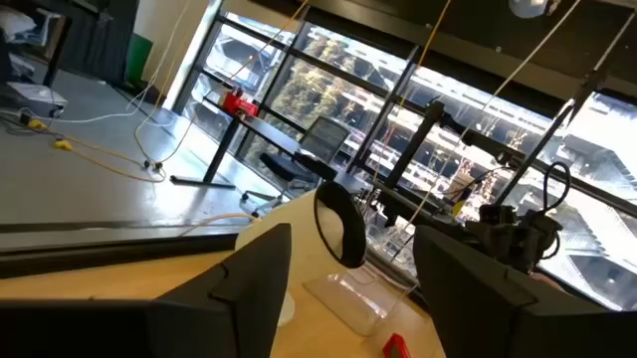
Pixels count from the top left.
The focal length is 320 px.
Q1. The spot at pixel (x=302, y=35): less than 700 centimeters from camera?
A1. Yes

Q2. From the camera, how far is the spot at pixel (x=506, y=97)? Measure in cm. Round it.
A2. 311 centimeters

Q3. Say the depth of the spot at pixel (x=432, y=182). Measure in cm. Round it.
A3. 328 centimeters

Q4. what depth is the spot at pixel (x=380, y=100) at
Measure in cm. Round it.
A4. 368 centimeters

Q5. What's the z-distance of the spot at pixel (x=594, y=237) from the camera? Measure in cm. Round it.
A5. 279 centimeters

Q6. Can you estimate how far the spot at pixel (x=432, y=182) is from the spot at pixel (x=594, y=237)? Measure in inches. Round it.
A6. 57 inches

